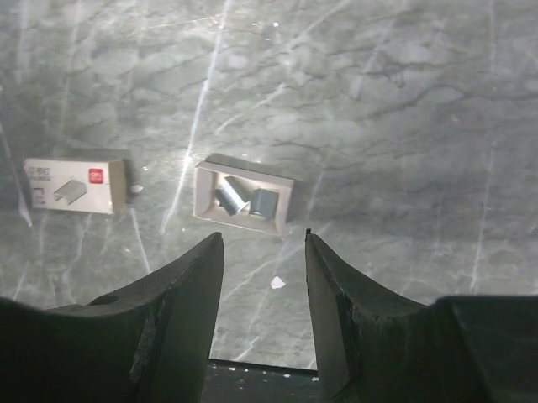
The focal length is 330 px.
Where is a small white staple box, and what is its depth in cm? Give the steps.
Pixel: (73, 185)
Edges: (30, 185), (125, 186)
Apparent size = sqrt((125 - 30)^2 + (186 - 185)^2) = 95 px
Real size ≈ 5.4 cm
Depth = focal length * real size / apparent size = 330 * 5.4 / 95 = 18.8 cm
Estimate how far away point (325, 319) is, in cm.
8.9
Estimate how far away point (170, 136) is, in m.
0.188
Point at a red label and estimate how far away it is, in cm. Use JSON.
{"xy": [96, 175], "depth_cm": 18.4}
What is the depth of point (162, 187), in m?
0.200
